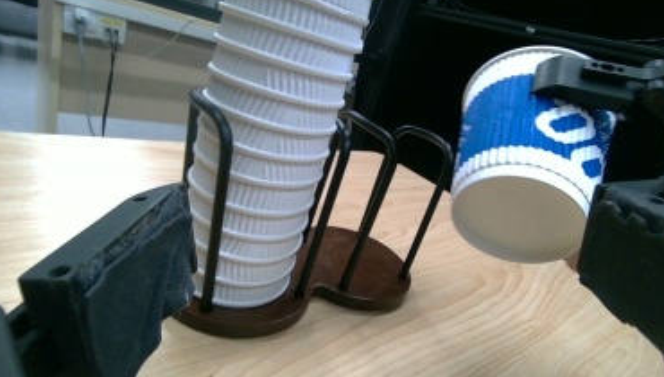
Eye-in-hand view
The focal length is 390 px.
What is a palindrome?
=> A palindrome is a word or phrase that reads the same forwards and backwards.
Which would the camera see as farther away: point (20, 76) or point (431, 101)?
=> point (20, 76)
Point (288, 83) and the holder at (325, 280): which one is nearer to the camera?
=> point (288, 83)
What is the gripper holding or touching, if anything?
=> A black gripper on the right is touching a blue and white paper cup.
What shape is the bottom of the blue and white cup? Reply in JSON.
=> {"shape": "round"}
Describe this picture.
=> A stack of white ribbed cups stands in a dark wood and black wire holder on a wooden table, with a blue and white cup held up at the right and black gripper parts at the edges.
Find which of the held cup at (526, 173) and point (508, 90) lies farther from the camera.
=> point (508, 90)
What depth would a depth sensor at the camera report for point (2, 22)? Answer in centimetres.
=> about 283.5 cm
